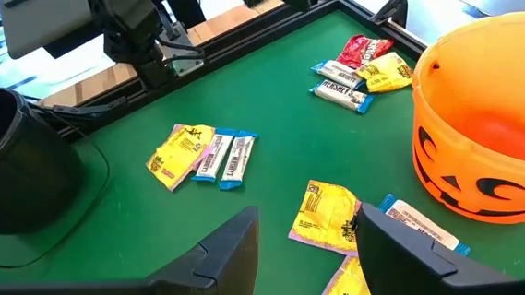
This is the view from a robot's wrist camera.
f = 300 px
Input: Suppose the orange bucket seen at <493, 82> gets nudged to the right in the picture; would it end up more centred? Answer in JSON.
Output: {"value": "no"}
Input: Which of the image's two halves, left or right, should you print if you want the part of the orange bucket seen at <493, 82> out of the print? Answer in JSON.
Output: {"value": "left"}
